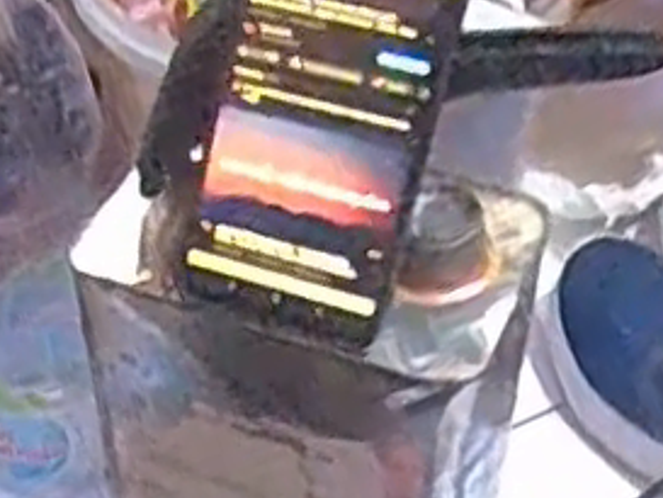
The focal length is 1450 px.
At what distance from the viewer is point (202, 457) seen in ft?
1.918

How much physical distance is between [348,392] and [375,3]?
136mm

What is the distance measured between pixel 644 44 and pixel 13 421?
1.058 ft

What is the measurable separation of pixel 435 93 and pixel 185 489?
206mm

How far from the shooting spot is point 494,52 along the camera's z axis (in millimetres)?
555

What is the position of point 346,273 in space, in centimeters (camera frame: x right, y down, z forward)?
(0.5, 0.9, 51.4)

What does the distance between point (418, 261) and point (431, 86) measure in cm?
7.2

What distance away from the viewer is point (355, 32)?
1.659ft

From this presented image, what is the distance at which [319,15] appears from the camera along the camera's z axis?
0.507m

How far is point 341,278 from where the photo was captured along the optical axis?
0.513 metres

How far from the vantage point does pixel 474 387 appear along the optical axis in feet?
1.693

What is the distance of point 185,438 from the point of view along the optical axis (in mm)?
580

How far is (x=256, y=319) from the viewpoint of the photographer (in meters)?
0.522

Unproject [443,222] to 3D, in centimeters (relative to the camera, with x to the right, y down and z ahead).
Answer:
(4.1, -1.0, 54.9)

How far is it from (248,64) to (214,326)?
0.096 m

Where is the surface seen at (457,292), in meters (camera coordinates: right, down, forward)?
(0.046, 0.016, 0.537)

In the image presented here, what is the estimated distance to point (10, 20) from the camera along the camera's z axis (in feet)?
1.853
